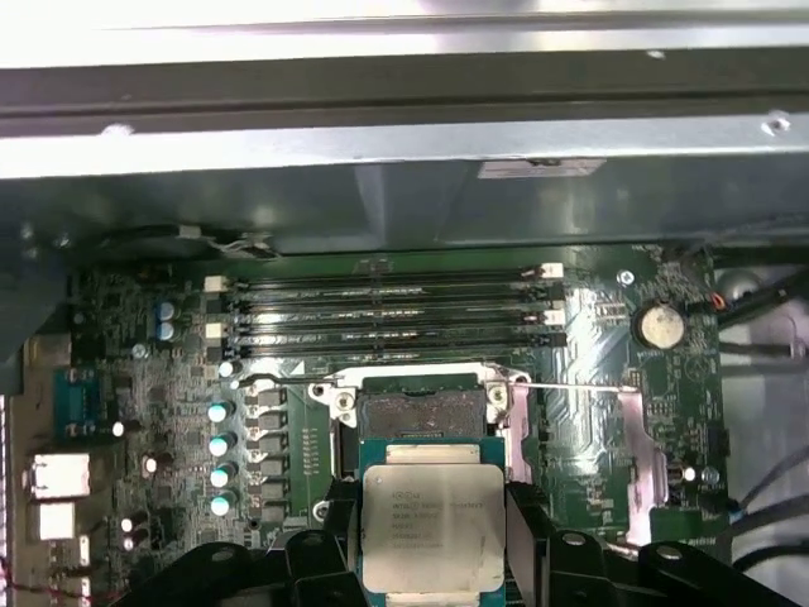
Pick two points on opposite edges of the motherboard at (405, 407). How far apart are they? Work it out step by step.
True size: about 30.8 cm
Endpoints: (38, 440), (720, 380)
Size in pixels = sqrt((720 - 38)^2 + (440 - 380)^2) = 685 px
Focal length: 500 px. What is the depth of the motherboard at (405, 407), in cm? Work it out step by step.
Distance from the camera = focal length * true size / size in pixels = 500 * 30.8 / 685 = 22.5 cm
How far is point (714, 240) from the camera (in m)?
0.238
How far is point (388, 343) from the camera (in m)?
0.232
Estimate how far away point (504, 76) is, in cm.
8.5
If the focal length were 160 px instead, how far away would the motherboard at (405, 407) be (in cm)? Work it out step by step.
Distance from the camera = focal length * true size / size in pixels = 160 * 30.8 / 685 = 7.2 cm
